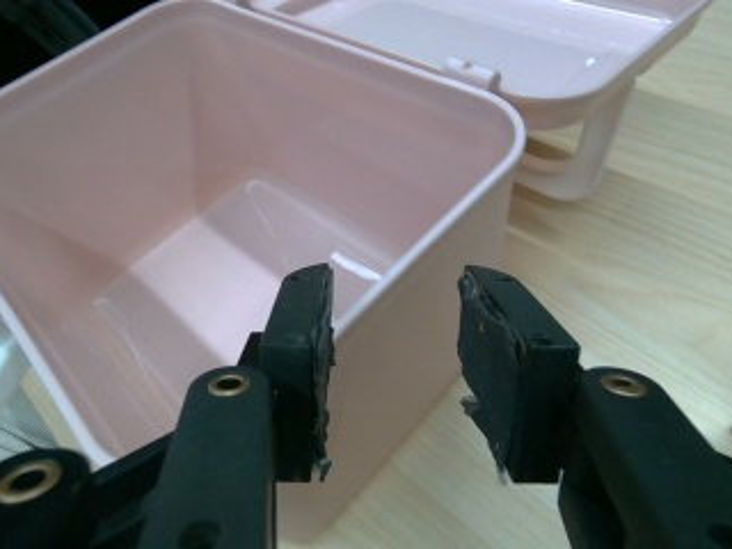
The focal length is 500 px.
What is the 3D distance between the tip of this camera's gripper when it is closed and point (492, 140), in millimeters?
95

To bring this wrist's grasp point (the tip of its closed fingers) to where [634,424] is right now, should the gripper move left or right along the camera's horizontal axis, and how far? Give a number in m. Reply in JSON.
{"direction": "right", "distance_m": 0.027}

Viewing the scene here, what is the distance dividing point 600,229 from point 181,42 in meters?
0.256

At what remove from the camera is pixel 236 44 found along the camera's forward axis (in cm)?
26.4

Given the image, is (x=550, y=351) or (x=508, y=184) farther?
(x=508, y=184)

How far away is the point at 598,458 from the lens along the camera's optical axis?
6.3cm

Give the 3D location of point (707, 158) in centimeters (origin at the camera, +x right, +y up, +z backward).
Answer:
(20.7, 7.0, -30.4)

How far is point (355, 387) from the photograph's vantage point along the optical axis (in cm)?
15.2

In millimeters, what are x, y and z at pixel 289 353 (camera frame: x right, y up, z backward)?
(-11, -12, -74)

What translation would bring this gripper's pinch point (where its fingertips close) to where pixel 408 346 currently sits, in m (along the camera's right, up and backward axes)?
(0.008, -0.018, -0.055)

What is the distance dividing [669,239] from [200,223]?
0.285 metres

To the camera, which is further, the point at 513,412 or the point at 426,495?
the point at 426,495

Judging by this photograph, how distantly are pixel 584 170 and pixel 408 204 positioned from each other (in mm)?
94

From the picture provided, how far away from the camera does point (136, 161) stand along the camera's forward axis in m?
0.285

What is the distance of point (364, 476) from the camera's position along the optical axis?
213mm

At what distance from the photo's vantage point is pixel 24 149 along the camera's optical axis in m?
0.239

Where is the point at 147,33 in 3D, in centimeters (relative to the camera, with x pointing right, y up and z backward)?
(-11.4, 12.6, -25.6)

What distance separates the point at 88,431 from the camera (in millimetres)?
92

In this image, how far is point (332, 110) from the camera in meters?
0.245

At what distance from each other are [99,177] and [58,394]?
0.201 meters

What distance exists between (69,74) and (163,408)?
0.174 metres

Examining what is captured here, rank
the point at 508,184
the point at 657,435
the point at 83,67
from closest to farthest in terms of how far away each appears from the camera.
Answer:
the point at 657,435, the point at 508,184, the point at 83,67

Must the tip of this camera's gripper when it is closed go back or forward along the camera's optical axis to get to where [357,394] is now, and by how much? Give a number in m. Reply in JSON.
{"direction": "forward", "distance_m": 0.044}

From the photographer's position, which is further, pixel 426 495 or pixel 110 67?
pixel 110 67

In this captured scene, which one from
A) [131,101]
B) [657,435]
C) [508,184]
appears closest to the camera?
[657,435]

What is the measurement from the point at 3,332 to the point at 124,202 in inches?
6.16

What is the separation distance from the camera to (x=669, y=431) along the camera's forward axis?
6.1 cm
